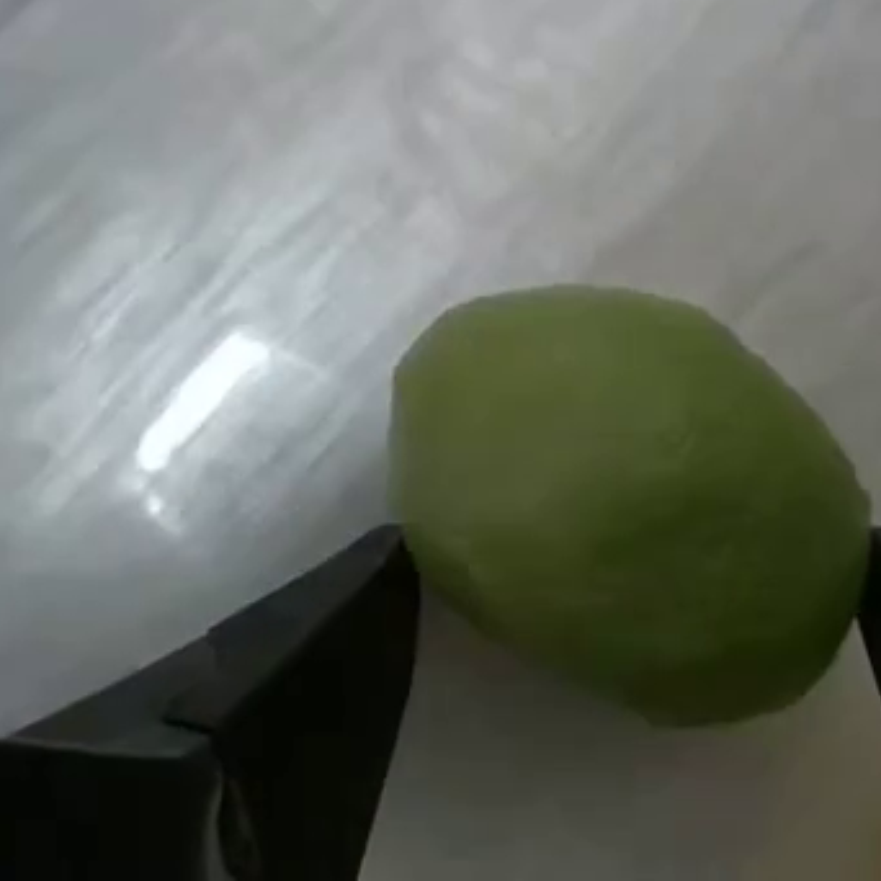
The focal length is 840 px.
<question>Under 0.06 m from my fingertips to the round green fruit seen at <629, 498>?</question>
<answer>yes</answer>
